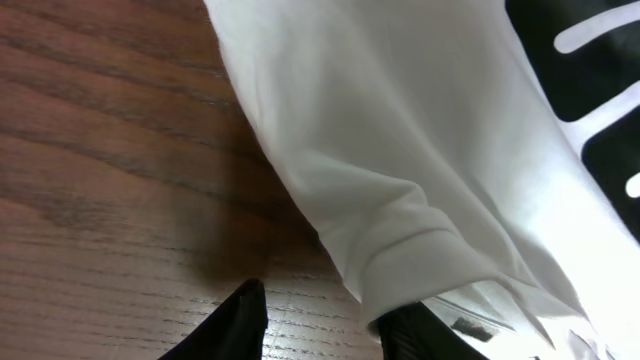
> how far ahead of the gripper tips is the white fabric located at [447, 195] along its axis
2.1 cm
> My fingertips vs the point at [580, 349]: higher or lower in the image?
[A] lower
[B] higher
[B] higher
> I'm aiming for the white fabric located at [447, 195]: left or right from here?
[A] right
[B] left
[A] right
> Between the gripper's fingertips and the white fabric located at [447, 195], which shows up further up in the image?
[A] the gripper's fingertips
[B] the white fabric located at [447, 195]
[B] the white fabric located at [447, 195]
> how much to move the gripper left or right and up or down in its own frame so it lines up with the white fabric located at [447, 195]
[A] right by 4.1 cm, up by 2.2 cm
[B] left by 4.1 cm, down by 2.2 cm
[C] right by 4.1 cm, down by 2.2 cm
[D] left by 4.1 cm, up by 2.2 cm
[A] right by 4.1 cm, up by 2.2 cm
